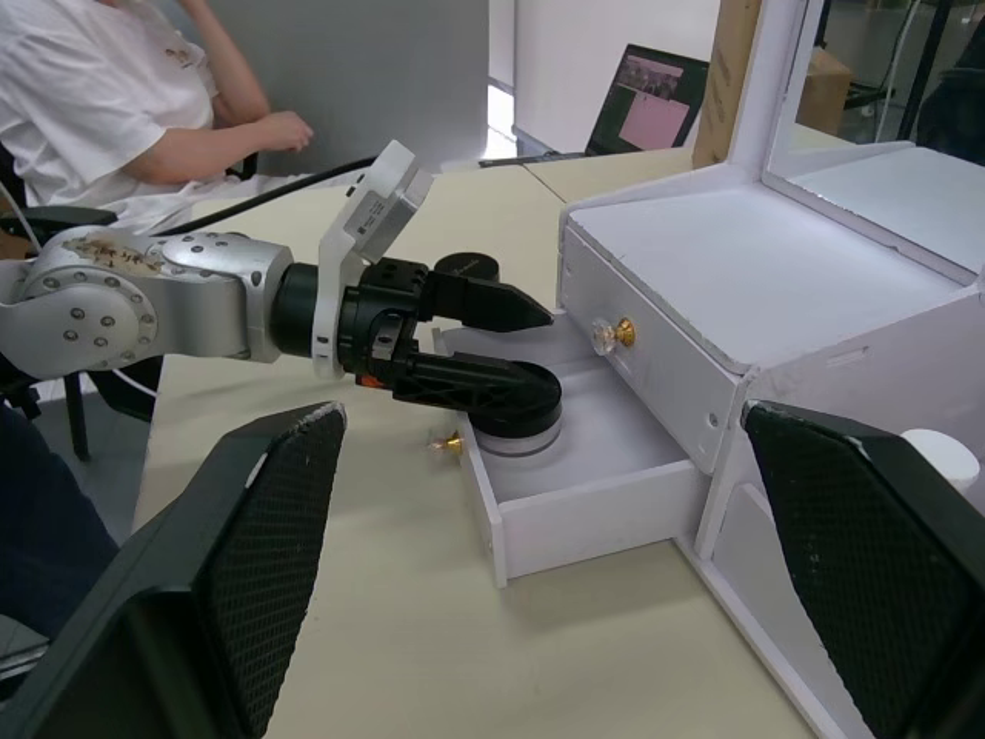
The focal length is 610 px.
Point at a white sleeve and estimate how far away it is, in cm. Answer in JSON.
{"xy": [63, 85], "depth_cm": 95.6}
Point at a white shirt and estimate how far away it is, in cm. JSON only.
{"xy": [97, 77], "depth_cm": 97.6}
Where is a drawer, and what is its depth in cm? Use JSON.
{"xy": [613, 485], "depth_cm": 26.6}
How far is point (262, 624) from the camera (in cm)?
7.0
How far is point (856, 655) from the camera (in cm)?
7.4
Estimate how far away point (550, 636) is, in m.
0.263
